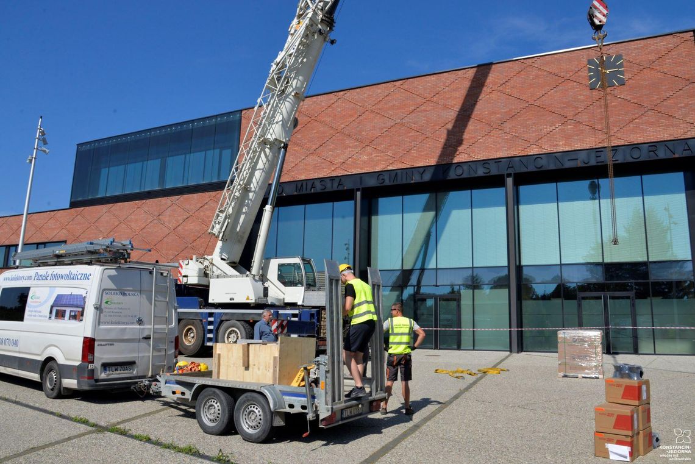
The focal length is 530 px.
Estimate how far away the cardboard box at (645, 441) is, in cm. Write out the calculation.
Edge pixels: (645, 429), (646, 454)
Actual size ≈ 28.7 cm
Apparent size = √((646 − 645)² + (454 − 429)²) = 25 px
Depth = focal length × actual size ÷ apparent size = 530 × 28.7 ÷ 25 = 608.4 cm
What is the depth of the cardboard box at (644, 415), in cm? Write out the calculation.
Edge pixels: (643, 404), (644, 429)
Actual size ≈ 29.0 cm
Apparent size = √((644 − 643)² + (429 − 404)²) = 25 px
Depth = focal length × actual size ÷ apparent size = 530 × 29.0 ÷ 25 = 614.8 cm
